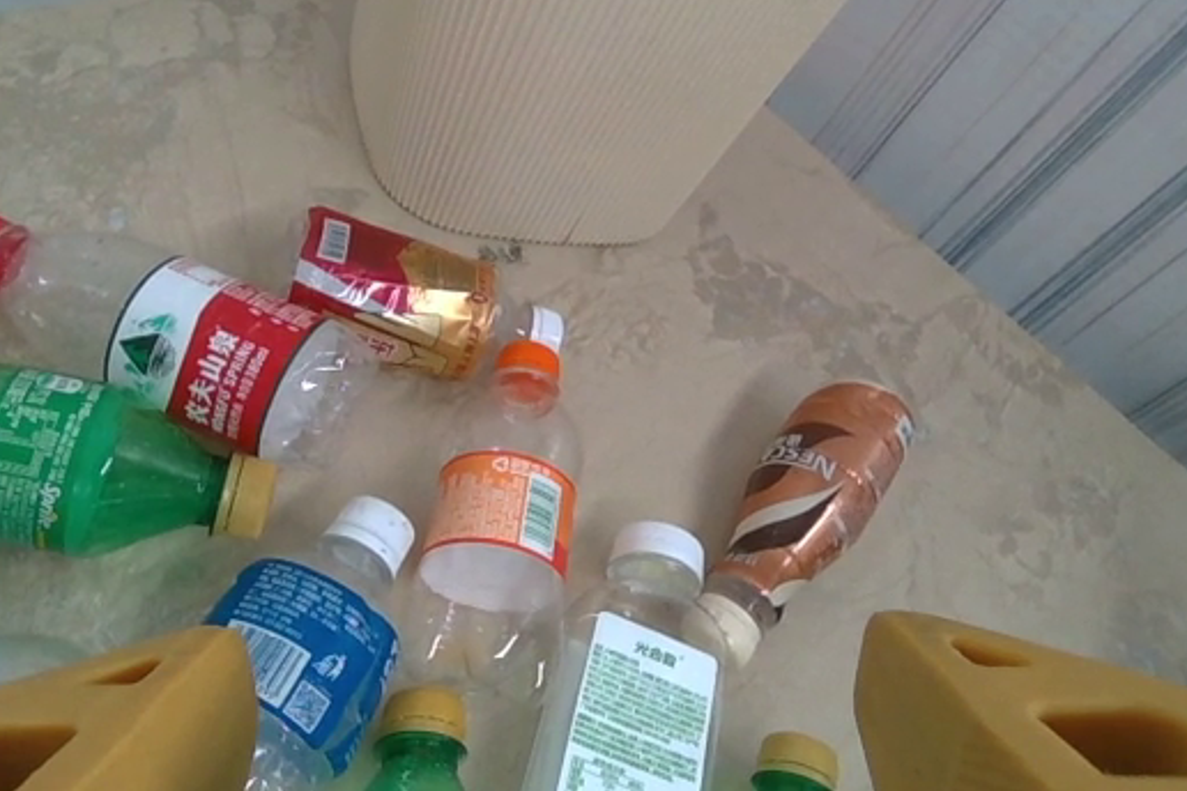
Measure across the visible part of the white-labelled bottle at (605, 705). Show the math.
Actual size ≈ 6.6 cm
Endpoints: (545, 696), (715, 723)
Size in the image = √((715 − 545)² + (723 − 696)²) = 172 px
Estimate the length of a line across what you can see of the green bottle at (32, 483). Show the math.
Actual size ≈ 5.7 cm
Endpoints: (23, 544), (49, 373)
Size in the image = √((49 − 23)² + (544 − 373)²) = 173 px
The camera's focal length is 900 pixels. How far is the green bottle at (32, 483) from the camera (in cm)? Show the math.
Distance from the camera = focal length × actual size ÷ size in the image = 900 × 5.7 ÷ 173 = 29.7 cm
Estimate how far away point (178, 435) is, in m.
0.327
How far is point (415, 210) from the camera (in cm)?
49.6
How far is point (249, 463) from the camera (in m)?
0.329
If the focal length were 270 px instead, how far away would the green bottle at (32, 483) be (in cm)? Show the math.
Distance from the camera = focal length × actual size ÷ size in the image = 270 × 5.7 ÷ 173 = 8.9 cm
